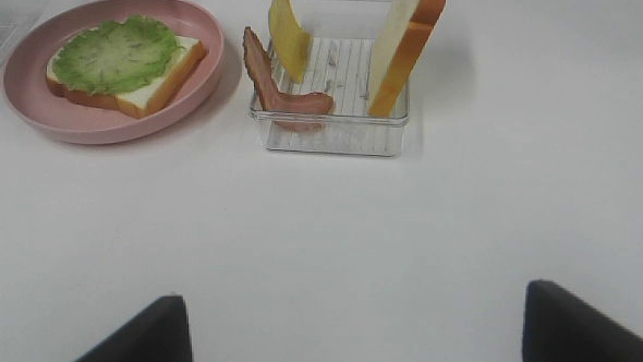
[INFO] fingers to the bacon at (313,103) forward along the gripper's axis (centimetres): 39.1
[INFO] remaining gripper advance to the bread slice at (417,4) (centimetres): 34.2
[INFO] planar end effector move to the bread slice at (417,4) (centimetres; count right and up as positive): (+6.1, +5.0)
